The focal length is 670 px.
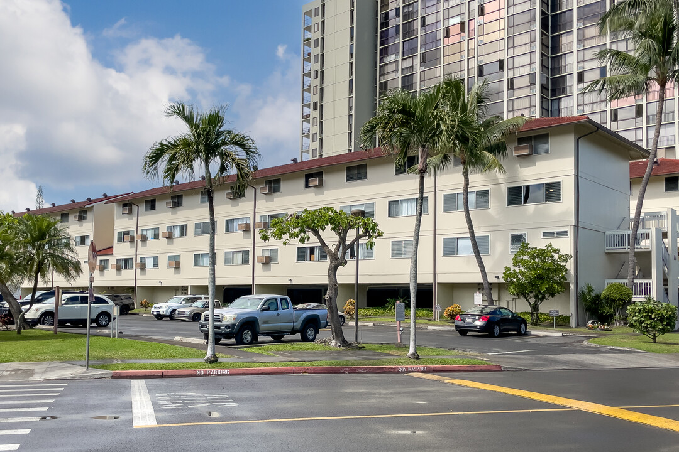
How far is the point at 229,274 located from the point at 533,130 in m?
28.0

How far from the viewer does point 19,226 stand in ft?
95.6

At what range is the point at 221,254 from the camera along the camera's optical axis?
56062 mm

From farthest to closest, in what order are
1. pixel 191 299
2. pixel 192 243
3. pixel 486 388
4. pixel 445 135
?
pixel 192 243 > pixel 191 299 > pixel 445 135 > pixel 486 388

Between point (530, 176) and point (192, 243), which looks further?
point (192, 243)

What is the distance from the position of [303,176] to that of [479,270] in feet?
55.1

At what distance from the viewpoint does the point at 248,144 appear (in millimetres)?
18000

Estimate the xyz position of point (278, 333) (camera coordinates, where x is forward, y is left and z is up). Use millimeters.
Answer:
(23922, 2195, -3839)

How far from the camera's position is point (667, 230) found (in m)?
38.2

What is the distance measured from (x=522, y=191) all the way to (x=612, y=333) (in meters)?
10.3

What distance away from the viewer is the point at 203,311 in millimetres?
41812

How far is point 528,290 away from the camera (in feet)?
117

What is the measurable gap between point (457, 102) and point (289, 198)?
2024 centimetres

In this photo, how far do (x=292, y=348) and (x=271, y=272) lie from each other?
3052cm

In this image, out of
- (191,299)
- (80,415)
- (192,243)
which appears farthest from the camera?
(192,243)

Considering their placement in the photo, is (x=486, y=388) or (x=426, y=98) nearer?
(x=486, y=388)

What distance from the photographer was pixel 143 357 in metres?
18.5

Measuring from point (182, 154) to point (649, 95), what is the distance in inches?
2894

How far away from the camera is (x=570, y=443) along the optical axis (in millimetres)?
8273

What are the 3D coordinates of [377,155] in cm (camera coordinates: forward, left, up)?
(4622, -263, 489)

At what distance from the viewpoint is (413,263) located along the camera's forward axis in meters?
19.4

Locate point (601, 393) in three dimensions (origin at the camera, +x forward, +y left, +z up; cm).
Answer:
(1330, -522, -334)
